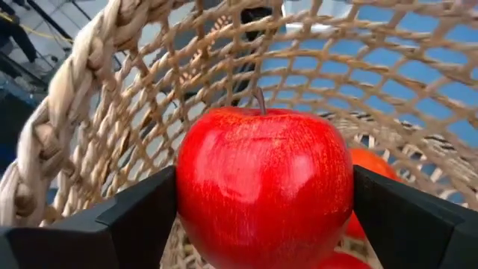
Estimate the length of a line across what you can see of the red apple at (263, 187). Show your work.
Physical size ≈ 6.8 cm
Endpoints: (177, 187), (353, 187)
Apparent size = 353 - 177 = 176 px
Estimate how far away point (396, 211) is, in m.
0.08
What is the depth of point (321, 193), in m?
0.08
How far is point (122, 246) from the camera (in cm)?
6.4
